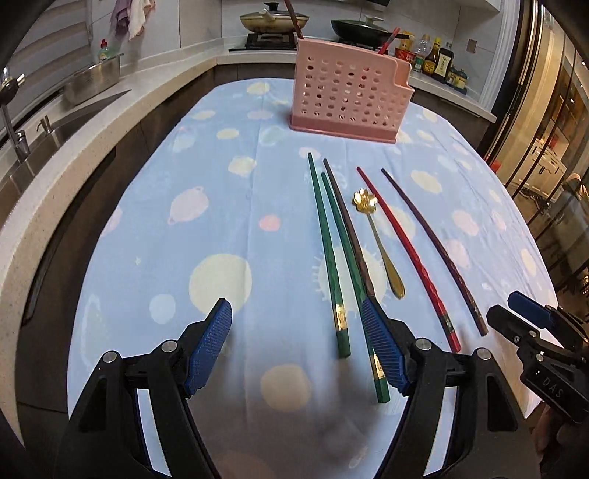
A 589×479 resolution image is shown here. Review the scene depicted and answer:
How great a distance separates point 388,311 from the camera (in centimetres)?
16.6

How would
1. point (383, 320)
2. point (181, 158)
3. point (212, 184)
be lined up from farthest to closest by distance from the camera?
point (181, 158) > point (212, 184) > point (383, 320)

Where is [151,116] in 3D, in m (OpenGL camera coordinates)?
(-0.299, 0.257, -0.352)

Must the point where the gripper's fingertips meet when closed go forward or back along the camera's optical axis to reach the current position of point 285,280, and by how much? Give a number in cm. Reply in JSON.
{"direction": "forward", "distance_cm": 4.4}

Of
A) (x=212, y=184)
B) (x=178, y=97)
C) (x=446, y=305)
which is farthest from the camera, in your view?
(x=178, y=97)

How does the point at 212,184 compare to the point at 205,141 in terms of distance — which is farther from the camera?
the point at 205,141

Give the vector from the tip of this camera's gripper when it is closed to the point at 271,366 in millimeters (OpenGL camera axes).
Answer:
(-16, -51, -5)

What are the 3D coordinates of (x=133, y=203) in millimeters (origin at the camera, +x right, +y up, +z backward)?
(-184, 40, -208)

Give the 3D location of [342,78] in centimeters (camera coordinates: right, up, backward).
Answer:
(6.5, 21.8, -24.8)

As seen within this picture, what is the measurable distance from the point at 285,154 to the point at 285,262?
0.510 feet

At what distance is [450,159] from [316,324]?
40.1 centimetres

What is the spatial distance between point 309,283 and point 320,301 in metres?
0.017

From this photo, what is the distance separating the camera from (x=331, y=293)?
171 mm

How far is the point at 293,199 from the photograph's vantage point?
0.227 m

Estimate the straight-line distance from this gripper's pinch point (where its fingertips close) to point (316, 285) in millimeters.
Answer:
47

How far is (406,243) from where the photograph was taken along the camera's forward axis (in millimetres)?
205

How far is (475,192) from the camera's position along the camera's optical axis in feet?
0.943

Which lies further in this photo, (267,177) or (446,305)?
(267,177)

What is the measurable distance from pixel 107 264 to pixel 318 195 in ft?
0.745

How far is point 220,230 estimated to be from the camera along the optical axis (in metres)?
0.196

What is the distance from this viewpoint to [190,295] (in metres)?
0.158

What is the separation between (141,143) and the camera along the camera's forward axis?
1.127ft

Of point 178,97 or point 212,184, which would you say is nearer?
point 212,184

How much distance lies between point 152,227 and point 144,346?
0.115m

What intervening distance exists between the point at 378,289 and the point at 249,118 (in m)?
0.323

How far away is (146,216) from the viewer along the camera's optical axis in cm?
19.9

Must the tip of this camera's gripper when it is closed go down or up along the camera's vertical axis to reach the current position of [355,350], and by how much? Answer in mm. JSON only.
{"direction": "down", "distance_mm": 45}
